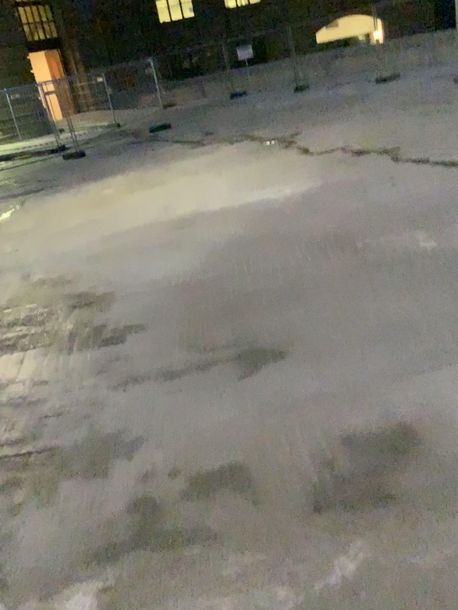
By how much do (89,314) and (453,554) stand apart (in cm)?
333

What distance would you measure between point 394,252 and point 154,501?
2893 mm

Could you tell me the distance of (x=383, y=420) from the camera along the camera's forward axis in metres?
2.62

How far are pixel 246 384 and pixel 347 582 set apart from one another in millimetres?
1379

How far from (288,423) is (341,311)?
120cm

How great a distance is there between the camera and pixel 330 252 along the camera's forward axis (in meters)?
4.83

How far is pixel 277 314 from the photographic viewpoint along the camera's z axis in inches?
154

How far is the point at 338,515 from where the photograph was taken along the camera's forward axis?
84.9 inches

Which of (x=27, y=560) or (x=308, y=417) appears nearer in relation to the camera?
(x=27, y=560)

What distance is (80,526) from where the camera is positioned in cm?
235

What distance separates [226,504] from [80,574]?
59 centimetres

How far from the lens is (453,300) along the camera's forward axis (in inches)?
141

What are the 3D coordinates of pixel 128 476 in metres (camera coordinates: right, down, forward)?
(-0.44, 0.75, 2.59)

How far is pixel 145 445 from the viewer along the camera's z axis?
9.14 feet

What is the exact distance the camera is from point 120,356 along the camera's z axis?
12.5 ft

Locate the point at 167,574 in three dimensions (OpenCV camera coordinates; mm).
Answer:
(-210, 927, 2049)

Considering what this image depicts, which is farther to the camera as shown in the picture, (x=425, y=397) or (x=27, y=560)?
(x=425, y=397)

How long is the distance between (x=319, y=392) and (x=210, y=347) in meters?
0.92

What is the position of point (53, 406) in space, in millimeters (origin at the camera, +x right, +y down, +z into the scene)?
(-988, 571, 3332)

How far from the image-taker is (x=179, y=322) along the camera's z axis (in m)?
4.10
